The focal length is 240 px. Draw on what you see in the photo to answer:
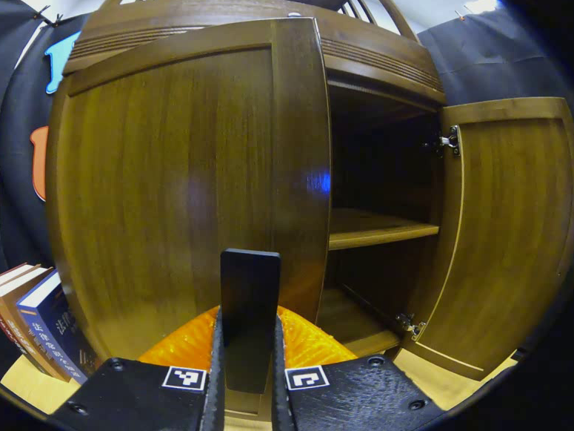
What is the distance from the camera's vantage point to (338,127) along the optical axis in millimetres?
508

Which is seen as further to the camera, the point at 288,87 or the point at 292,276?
the point at 292,276

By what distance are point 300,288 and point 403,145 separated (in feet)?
1.285

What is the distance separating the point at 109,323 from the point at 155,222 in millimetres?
160

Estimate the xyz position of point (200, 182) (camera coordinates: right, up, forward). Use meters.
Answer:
(-0.056, 0.024, 0.145)

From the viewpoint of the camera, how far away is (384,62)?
242mm

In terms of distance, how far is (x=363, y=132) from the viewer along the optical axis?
52.2 cm

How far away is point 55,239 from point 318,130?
0.256m

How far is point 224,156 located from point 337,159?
1.714 feet

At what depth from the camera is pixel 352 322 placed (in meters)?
0.490

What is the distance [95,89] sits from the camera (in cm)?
12.6

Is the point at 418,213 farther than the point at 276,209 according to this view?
Yes

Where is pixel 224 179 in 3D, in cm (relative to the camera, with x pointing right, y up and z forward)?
(-3.9, 2.5, 14.4)

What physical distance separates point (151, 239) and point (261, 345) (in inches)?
4.50

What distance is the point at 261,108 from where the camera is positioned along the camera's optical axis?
0.131m

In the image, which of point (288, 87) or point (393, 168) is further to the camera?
point (393, 168)

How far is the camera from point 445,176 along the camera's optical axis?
0.313 metres

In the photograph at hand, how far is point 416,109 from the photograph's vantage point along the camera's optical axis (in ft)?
0.988

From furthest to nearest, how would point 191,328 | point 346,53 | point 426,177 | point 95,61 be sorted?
point 426,177 > point 346,53 > point 95,61 > point 191,328

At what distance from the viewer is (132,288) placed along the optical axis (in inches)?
6.44

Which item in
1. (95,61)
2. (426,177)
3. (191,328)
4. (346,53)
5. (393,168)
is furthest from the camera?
(393,168)

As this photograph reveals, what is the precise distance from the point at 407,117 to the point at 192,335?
460 millimetres

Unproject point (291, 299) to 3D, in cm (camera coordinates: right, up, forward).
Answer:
(0.5, -6.4, 15.2)
